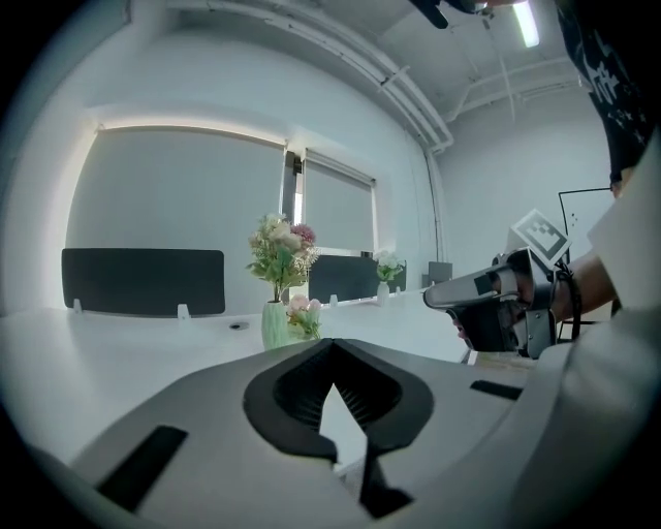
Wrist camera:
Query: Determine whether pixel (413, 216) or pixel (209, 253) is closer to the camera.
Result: Pixel (209, 253)
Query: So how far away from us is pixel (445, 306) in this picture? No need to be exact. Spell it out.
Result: Fifteen centimetres
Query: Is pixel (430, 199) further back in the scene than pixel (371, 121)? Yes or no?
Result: Yes
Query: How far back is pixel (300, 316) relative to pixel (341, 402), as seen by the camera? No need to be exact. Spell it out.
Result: Twenty-four centimetres
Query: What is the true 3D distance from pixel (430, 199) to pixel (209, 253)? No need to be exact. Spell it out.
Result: Two hundred thirty centimetres
